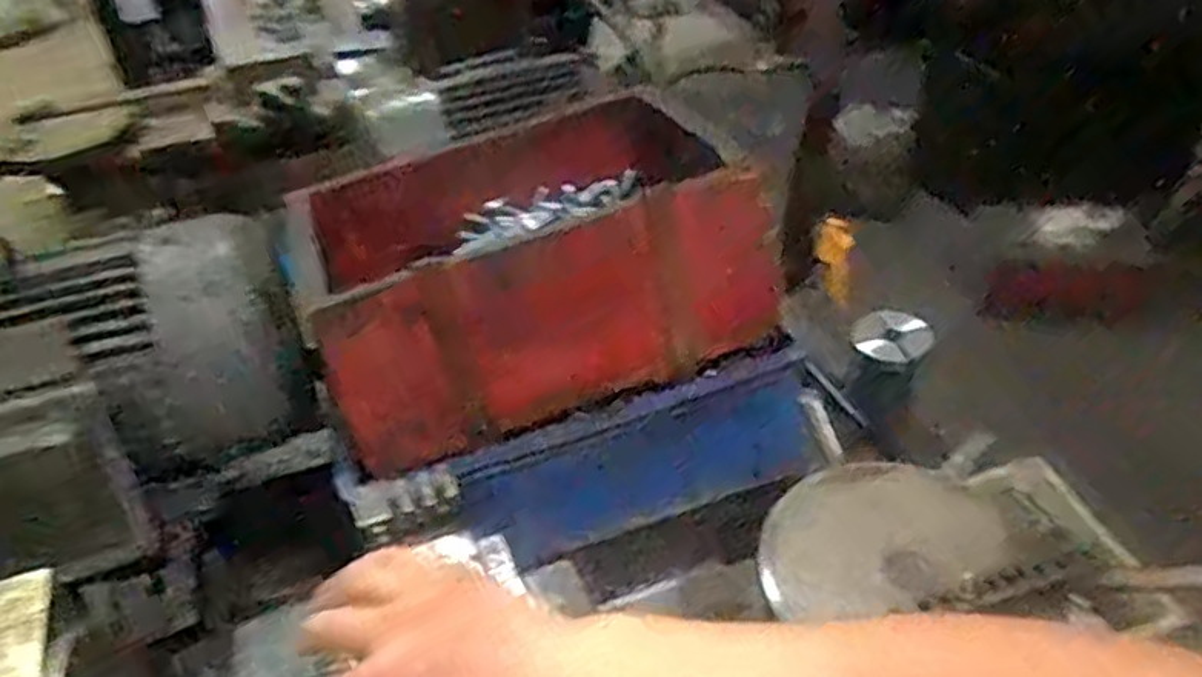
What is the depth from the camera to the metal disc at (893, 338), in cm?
84.7
